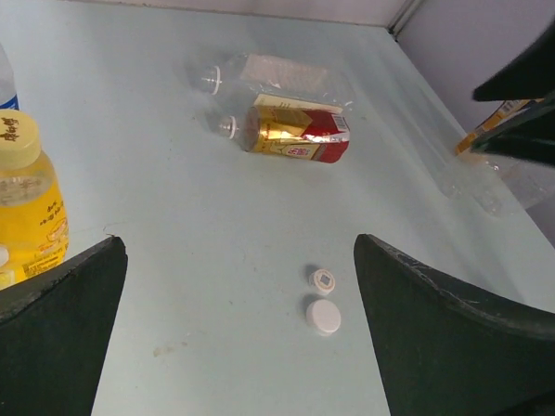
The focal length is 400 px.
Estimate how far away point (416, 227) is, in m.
0.606
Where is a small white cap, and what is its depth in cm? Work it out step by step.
Location: (322, 314)
Edges: (311, 303), (337, 329)
Apparent size = sqrt((337 - 311)^2 + (329 - 303)^2) = 37 px
Real size ≈ 4.1 cm
Distance = focal length * real size / apparent size = 400 * 4.1 / 37 = 44.3 cm
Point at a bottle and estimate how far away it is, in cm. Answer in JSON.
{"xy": [14, 204], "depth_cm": 23.9}
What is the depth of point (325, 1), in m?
0.839
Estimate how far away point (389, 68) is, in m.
0.846
